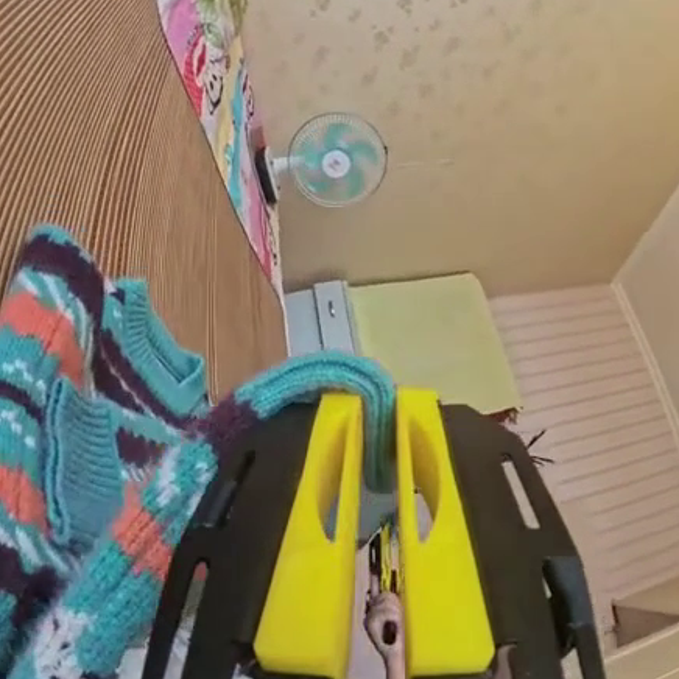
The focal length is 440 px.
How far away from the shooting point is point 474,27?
1645 millimetres

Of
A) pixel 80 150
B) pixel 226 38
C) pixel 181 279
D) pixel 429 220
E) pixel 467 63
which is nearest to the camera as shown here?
pixel 80 150

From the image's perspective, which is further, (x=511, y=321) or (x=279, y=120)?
(x=511, y=321)

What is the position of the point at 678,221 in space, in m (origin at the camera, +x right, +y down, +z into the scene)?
(2.374, -0.924, 2.500)

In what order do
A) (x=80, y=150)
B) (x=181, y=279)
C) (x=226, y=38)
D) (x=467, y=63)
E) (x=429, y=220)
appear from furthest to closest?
(x=429, y=220) → (x=467, y=63) → (x=226, y=38) → (x=181, y=279) → (x=80, y=150)

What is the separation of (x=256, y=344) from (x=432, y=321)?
206.1cm

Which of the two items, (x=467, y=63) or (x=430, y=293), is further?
(x=430, y=293)

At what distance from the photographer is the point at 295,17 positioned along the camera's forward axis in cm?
157.6

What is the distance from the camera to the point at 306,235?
9.000 ft

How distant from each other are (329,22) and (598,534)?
3.587m

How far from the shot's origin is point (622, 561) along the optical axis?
2.575 meters

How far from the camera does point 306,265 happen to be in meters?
2.998

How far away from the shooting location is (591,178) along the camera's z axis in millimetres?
2441

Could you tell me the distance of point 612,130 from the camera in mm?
2095

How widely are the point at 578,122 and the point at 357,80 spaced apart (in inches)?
48.97

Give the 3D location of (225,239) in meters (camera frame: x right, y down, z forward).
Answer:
(-0.305, -0.269, 1.142)

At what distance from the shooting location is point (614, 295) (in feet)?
11.500

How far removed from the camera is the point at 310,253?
2899mm

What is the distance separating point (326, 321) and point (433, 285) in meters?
0.869

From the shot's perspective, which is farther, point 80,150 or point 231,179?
point 231,179

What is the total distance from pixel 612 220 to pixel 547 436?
1.721m

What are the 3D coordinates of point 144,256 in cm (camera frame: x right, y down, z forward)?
(-29.0, -12.7, 61.9)

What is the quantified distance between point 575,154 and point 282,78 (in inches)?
67.31
